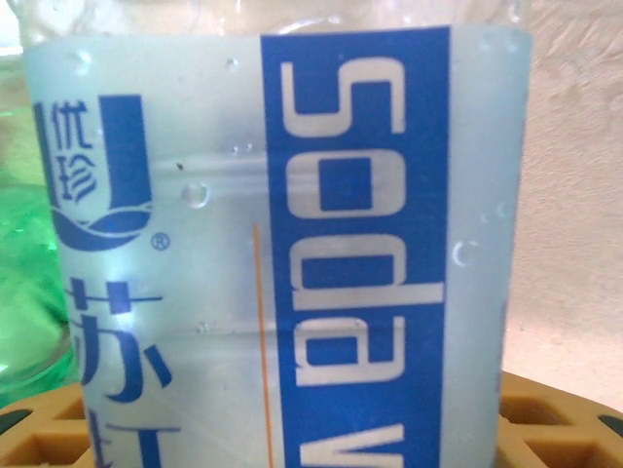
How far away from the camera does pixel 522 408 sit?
7.0 cm

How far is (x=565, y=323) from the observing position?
0.121 meters

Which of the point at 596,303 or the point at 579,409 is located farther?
the point at 596,303

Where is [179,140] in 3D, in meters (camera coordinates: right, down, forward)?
(-0.013, -0.009, 0.039)

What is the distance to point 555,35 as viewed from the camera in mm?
108

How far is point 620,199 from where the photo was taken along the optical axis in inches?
4.46

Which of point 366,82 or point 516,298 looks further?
point 516,298

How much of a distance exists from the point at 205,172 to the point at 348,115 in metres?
0.016

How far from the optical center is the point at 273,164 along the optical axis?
0.131ft

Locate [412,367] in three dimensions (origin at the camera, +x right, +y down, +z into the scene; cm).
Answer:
(1.2, 1.5, 4.4)

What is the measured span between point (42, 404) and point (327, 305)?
59 millimetres

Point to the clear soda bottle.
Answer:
(293, 245)

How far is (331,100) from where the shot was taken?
0.040m

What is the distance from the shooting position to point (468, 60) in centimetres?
4.0

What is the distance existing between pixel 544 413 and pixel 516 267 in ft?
0.201

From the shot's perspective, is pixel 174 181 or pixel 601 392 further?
pixel 601 392

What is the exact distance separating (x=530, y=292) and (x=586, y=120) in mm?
54

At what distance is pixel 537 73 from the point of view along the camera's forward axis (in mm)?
110
